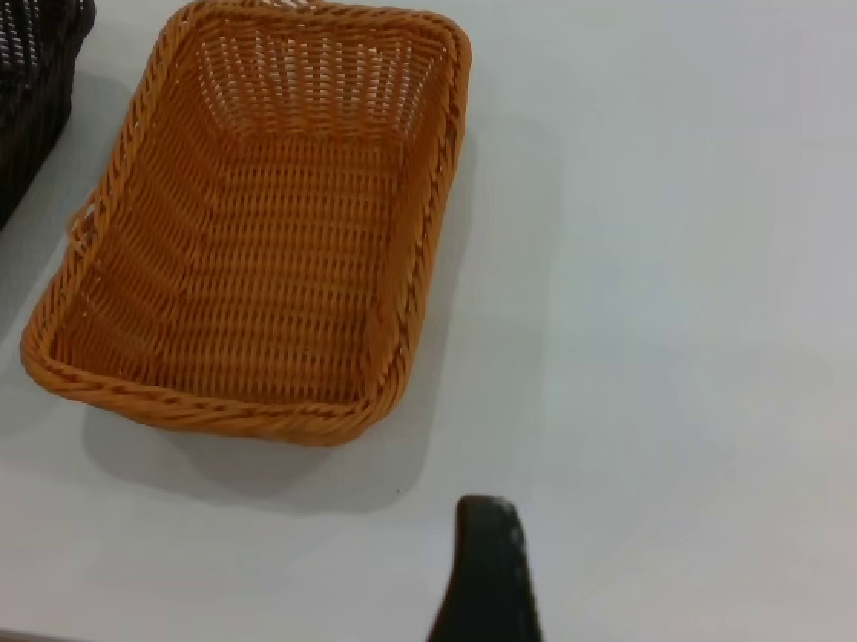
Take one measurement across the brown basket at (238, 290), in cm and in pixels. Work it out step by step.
Actual size ≈ 18.9 cm
Opposite edges: (103, 178), (434, 250)
Size in pixels = √((434 − 103)² + (250 − 178)²) = 339 px
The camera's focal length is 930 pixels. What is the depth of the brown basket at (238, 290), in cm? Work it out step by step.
Depth = focal length × actual size / size in pixels = 930 × 18.9 / 339 = 51.8 cm
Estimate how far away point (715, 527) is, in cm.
47.2
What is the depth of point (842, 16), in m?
0.655
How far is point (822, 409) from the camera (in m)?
0.501
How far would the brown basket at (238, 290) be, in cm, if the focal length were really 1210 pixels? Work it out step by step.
Depth = focal length × actual size / size in pixels = 1210 × 18.9 / 339 = 67.5 cm
